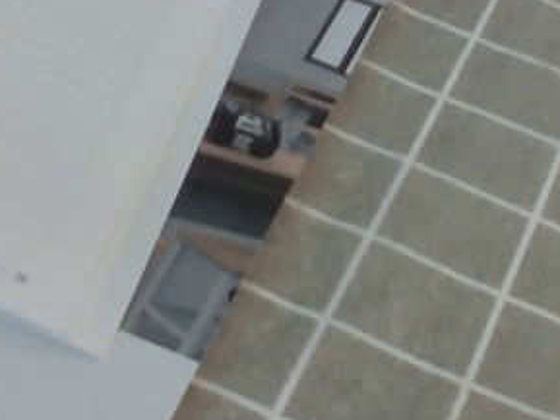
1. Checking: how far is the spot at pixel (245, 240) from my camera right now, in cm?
36.3 centimetres
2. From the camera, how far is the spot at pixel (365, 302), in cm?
36.7 centimetres
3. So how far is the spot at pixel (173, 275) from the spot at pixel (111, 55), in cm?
7.7 centimetres
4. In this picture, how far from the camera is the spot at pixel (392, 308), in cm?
36.7 centimetres
